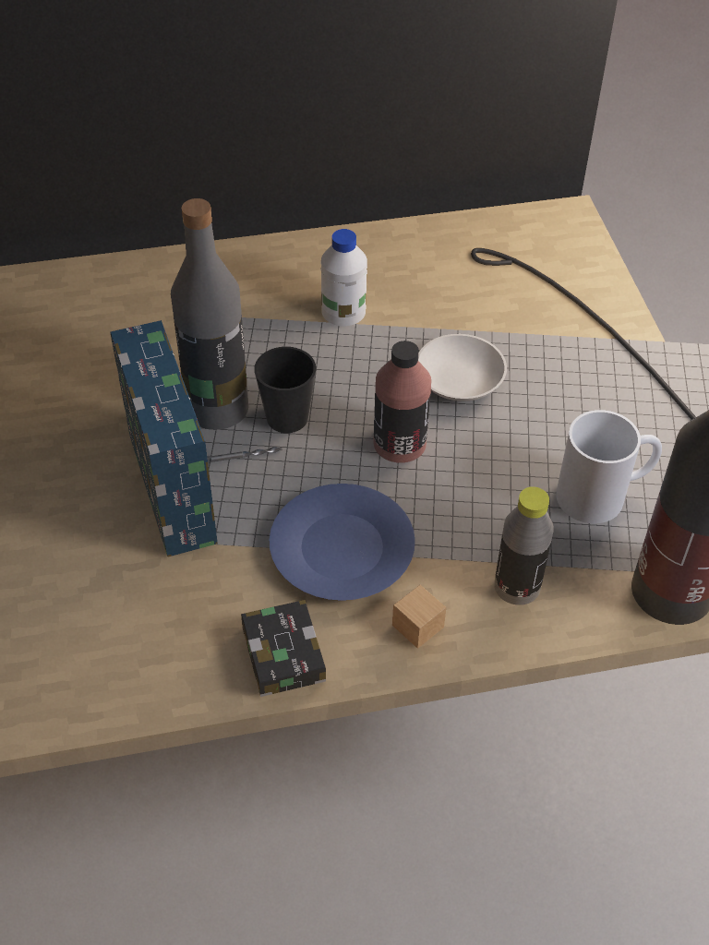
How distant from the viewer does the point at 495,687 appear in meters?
1.297

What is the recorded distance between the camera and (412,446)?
1.444 metres

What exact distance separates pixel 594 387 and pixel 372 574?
1.322 feet

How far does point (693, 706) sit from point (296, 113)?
1.091 meters

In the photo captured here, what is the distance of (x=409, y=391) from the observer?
54.27 inches

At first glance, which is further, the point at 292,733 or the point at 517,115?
the point at 292,733

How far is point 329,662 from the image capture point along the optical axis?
4.226 ft

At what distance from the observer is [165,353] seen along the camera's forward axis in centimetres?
132.9

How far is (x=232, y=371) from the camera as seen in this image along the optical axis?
4.694 ft

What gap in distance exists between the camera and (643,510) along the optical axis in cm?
142.1

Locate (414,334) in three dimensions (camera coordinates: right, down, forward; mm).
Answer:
(78, -177, 1603)

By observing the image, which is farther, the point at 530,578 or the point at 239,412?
the point at 239,412

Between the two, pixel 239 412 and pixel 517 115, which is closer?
pixel 239 412

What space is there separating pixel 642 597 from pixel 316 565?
352 millimetres

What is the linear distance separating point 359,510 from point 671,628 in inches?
14.28

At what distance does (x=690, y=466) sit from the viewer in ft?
3.787

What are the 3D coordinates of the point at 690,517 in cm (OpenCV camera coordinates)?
(32.1, 4.3, 119.3)
